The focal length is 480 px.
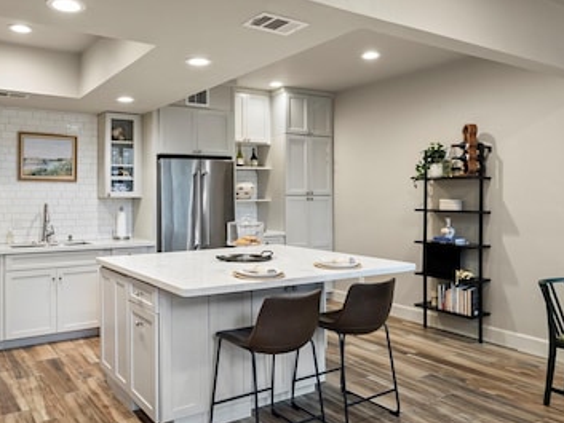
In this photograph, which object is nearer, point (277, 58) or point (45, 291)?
point (277, 58)

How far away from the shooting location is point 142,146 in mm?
5103

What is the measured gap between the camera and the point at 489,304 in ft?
16.0

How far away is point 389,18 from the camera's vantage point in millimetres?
2570

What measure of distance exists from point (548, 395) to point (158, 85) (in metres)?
3.54

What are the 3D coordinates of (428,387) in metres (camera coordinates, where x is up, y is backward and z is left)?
(-1.26, -3.66, -1.02)

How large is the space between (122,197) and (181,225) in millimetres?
704

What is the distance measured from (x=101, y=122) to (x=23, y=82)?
1.10 m

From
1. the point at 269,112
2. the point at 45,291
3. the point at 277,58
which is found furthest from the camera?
the point at 269,112

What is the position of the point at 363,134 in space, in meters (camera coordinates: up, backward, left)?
(0.92, -6.01, -0.94)

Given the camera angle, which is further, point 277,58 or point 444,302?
point 444,302

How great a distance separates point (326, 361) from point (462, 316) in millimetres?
1593

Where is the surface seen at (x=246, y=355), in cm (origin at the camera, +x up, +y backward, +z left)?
(-88, -298, 23)

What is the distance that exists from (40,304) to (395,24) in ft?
11.9

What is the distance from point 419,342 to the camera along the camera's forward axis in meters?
4.76

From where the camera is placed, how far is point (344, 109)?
625 cm

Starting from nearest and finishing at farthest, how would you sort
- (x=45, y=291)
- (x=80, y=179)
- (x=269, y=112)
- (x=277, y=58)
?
1. (x=277, y=58)
2. (x=45, y=291)
3. (x=80, y=179)
4. (x=269, y=112)

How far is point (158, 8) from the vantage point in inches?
91.2

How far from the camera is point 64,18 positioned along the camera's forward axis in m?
2.40

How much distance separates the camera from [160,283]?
8.05 feet

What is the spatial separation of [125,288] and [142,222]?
2229 mm

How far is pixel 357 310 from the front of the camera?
290 centimetres

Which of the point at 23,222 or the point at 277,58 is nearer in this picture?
the point at 277,58
